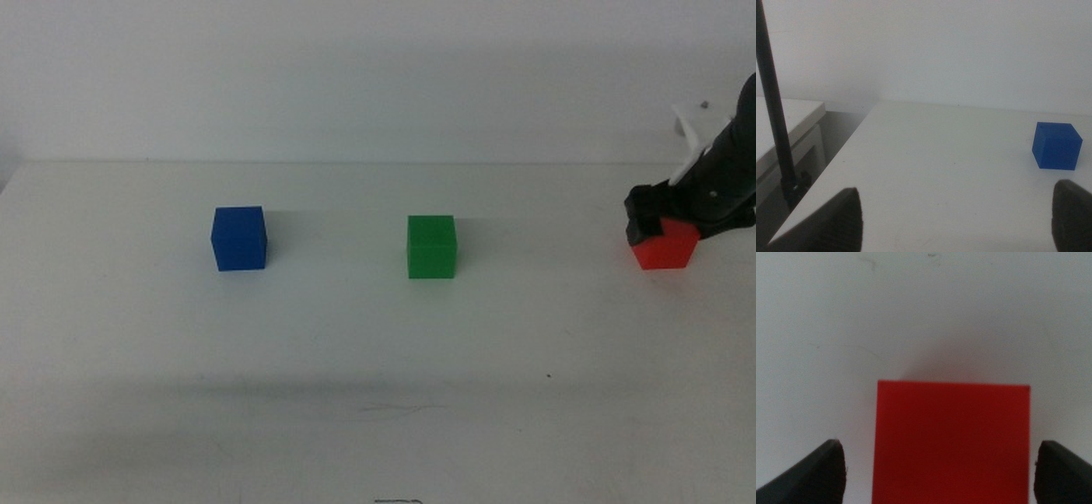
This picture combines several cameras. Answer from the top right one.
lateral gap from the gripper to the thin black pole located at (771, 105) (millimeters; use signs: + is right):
-249
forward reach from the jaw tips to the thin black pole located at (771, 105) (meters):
0.321
